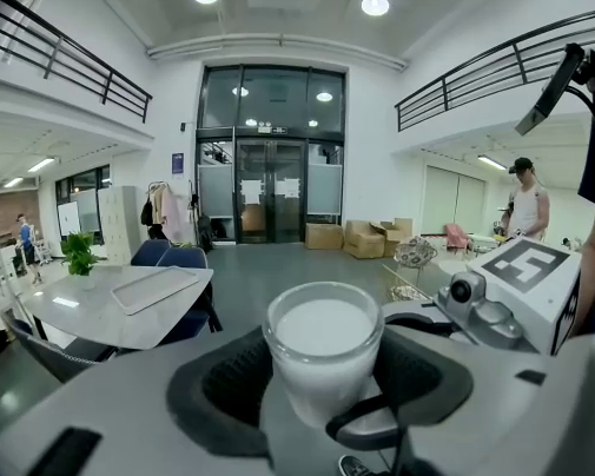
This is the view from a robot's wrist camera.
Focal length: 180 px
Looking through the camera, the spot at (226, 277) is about 2.70 meters away.
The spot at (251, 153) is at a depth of 3.99 meters.
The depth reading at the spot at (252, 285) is 2.47 meters.
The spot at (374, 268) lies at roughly 2.96 meters from the camera.
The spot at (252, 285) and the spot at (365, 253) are 2.17 meters apart.
